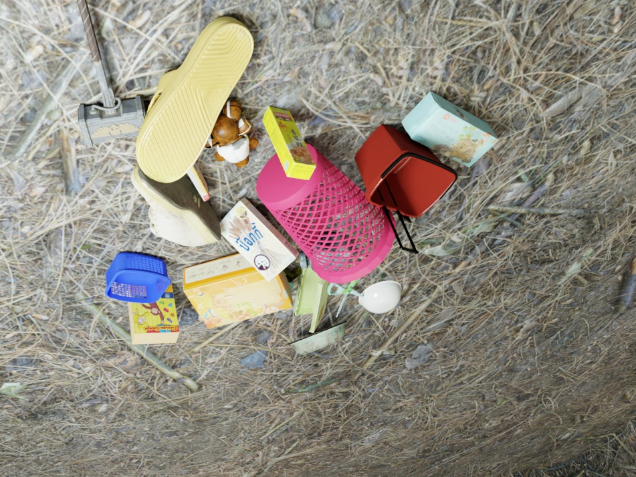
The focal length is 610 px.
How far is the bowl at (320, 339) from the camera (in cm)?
151.3
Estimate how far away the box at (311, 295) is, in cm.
140.9
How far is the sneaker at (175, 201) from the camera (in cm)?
107.5
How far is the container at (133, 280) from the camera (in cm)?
121.1
